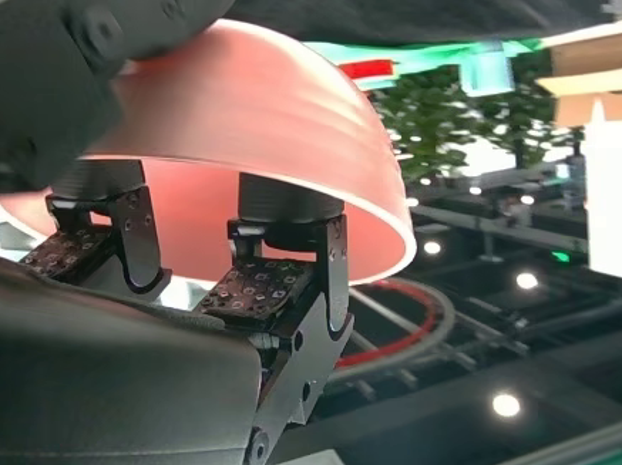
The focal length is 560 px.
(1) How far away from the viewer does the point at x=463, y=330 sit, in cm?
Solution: 491.9
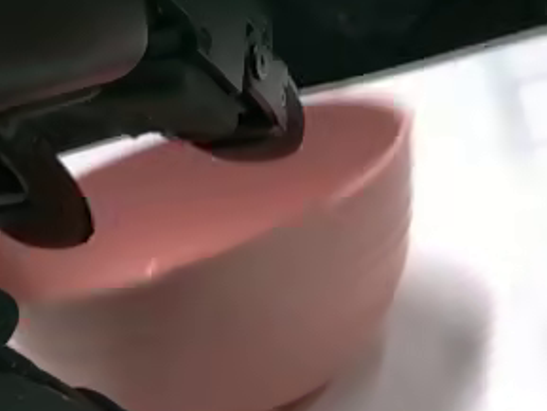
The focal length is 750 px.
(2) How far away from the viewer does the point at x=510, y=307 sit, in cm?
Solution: 21.0
